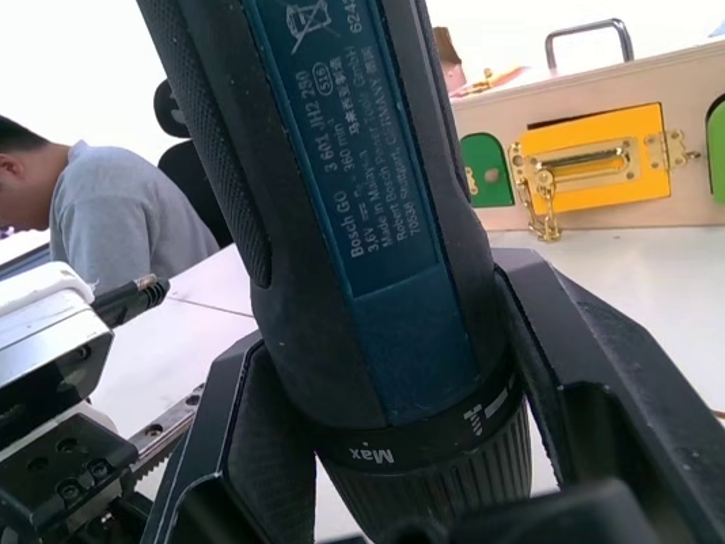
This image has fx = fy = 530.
Q1. Of the two, the surface at 60,358 and the surface at 432,253, which is closest to the camera? Reply in plain English.
A1. Comparing the surface at 60,358 with the surface at 432,253, the nearer to the camera is the surface at 432,253.

Q2. How far does the surface at 131,308 lie from the point of view of this shot? Reply in plain English.
A2. The depth of the surface at 131,308 is 161 millimeters.

Q3. How far is the surface at 60,358 from the surface at 382,303? Reply in plain English.
A3. The surface at 60,358 and the surface at 382,303 are 98 millimeters apart.

Q4. What's the distance from my viewpoint to the surface at 317,248? Reply in plain English.
A4. The depth of the surface at 317,248 is 63 millimeters.

